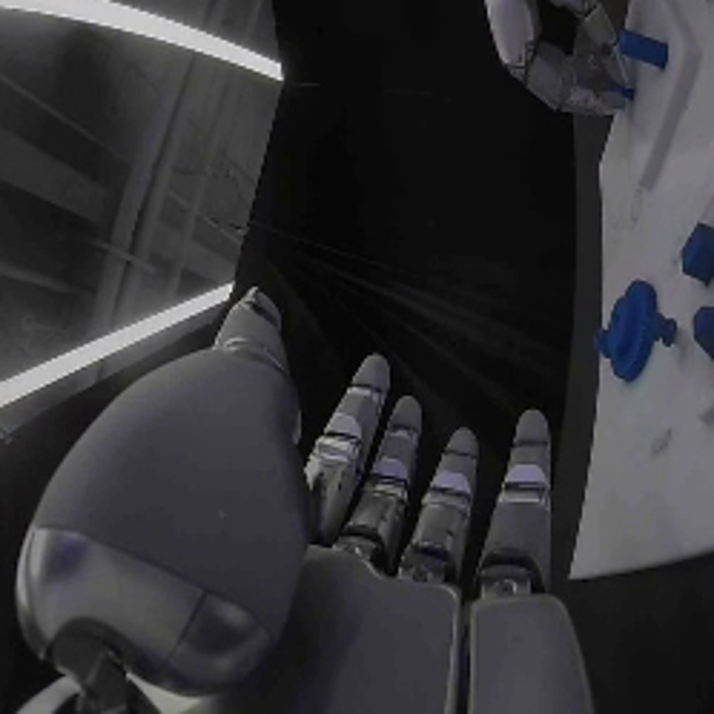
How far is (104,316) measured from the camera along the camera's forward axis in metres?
2.162

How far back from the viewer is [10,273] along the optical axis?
1.559 m

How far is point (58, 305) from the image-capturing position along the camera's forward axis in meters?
1.909

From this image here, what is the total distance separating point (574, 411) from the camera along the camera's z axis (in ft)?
1.226

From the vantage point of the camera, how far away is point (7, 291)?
1.569 meters

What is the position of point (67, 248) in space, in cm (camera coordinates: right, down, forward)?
(-171.6, -51.6, 184.9)

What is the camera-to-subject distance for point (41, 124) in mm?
1458

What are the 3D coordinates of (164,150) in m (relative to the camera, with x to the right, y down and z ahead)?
(-1.180, -1.057, 2.103)

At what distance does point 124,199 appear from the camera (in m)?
2.017

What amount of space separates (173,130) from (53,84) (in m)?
0.803

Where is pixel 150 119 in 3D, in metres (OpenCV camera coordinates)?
(-1.275, -1.234, 2.049)

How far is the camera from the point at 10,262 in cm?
153.8

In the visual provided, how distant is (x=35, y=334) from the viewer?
5.953 ft
